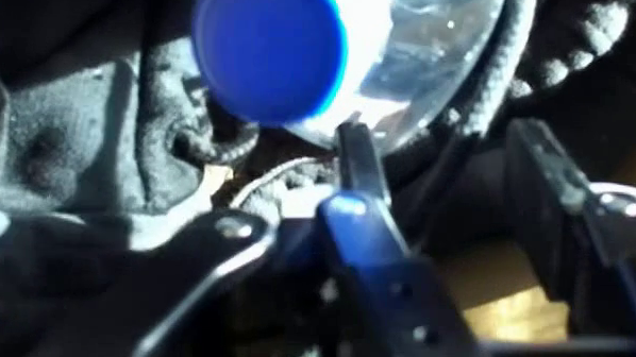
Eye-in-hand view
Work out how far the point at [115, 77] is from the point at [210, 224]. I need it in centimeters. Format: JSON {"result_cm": 8.3}
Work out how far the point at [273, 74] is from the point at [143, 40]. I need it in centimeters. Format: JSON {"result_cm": 6.6}
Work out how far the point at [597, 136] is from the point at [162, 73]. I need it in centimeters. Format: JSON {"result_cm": 12.6}
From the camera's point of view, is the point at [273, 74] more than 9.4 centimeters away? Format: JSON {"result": true}
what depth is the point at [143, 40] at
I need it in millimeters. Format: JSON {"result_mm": 196}
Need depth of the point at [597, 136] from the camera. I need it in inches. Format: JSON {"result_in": 9.0}
